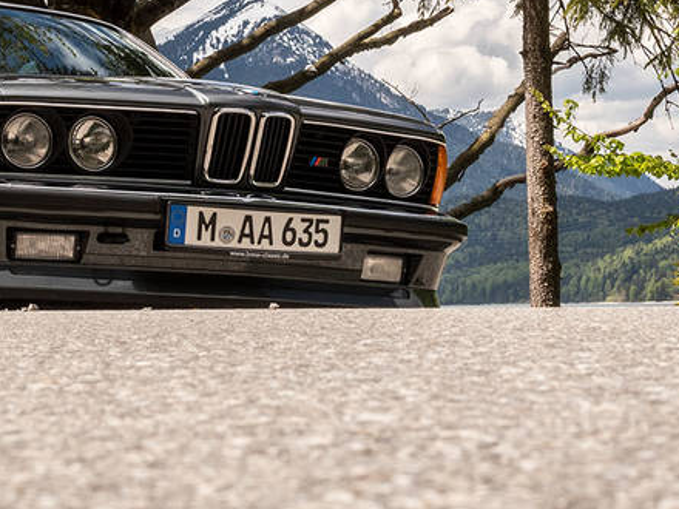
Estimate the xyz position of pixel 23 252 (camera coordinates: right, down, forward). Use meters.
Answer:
(-1.13, -0.01, 4.93)

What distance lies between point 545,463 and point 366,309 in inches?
135

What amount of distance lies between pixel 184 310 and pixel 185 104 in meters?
0.86

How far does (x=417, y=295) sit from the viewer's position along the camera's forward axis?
5977 mm

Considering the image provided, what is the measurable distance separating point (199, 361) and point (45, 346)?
1.72 feet

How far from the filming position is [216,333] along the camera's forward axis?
3.84 meters

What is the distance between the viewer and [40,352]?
337 centimetres

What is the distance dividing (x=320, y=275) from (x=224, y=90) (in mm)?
844

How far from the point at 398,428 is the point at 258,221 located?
9.99 ft

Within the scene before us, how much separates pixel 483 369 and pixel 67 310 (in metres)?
2.20

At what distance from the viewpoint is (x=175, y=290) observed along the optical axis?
5.20 meters

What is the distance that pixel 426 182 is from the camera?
6125mm

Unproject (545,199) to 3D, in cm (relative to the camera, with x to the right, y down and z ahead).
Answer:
(231, -63, 1612)

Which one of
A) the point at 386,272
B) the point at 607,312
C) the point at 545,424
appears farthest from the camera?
the point at 386,272

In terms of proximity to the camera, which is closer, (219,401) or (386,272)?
(219,401)

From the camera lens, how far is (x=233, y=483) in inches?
76.7

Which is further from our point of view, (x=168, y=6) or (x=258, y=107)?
(x=168, y=6)

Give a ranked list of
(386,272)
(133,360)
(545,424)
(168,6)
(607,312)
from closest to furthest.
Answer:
(545,424), (133,360), (607,312), (386,272), (168,6)

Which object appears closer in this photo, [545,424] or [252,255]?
[545,424]

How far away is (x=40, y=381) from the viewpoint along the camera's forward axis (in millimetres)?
2871

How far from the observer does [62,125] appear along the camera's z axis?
5.09 metres

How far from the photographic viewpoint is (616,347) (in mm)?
3600

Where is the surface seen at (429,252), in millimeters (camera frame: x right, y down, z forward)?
(379, -13, 6033)
